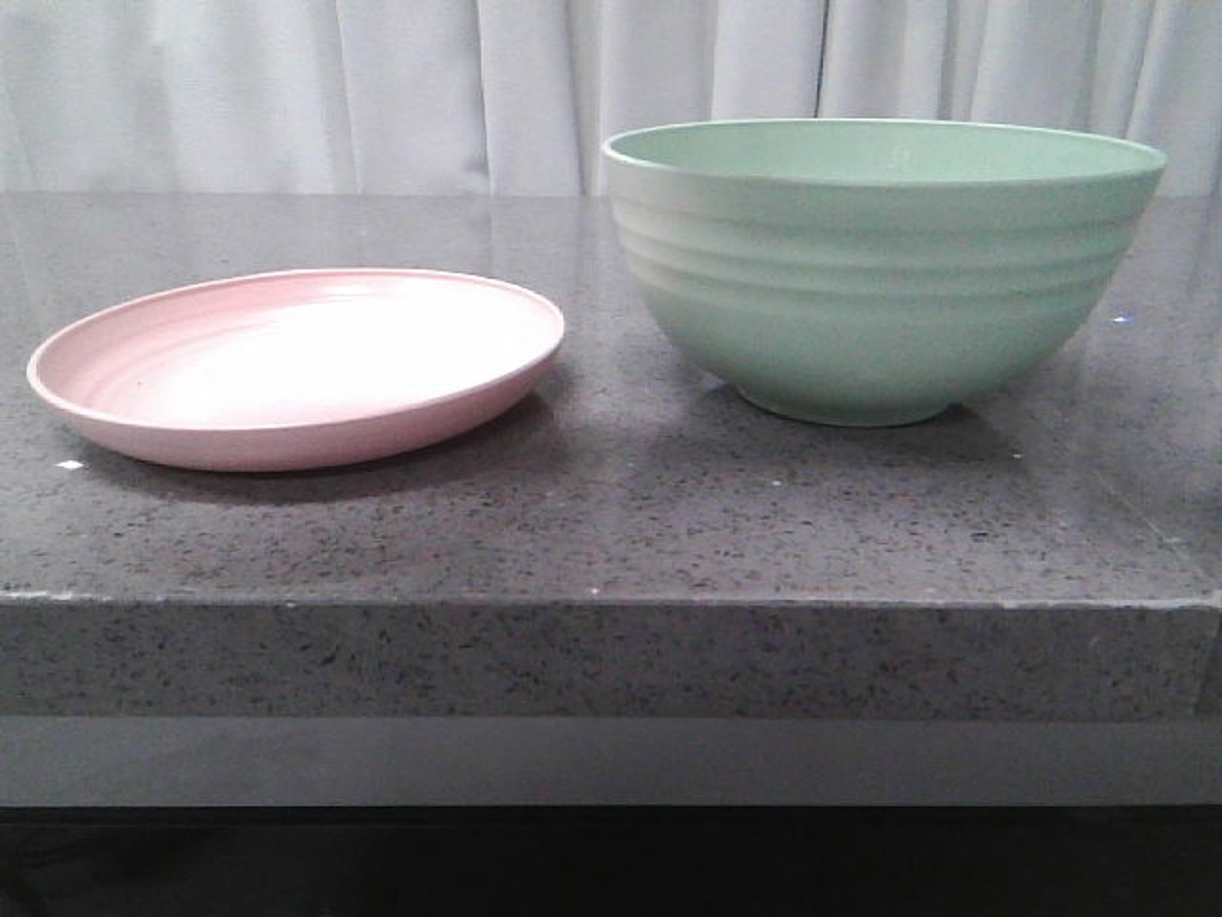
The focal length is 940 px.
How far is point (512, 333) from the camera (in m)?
0.425
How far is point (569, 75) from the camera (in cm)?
81.9
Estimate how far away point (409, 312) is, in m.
0.456
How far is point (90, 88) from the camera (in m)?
0.802
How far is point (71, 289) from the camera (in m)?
0.866
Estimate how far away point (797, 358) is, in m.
0.305
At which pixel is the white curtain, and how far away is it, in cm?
(98, 96), 80.4 cm
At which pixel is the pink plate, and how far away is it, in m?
(174, 379), 0.394 m
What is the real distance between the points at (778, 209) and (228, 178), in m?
0.705
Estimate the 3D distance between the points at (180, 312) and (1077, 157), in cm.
38.9
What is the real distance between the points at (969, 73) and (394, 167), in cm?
51.1
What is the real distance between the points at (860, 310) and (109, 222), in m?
0.784
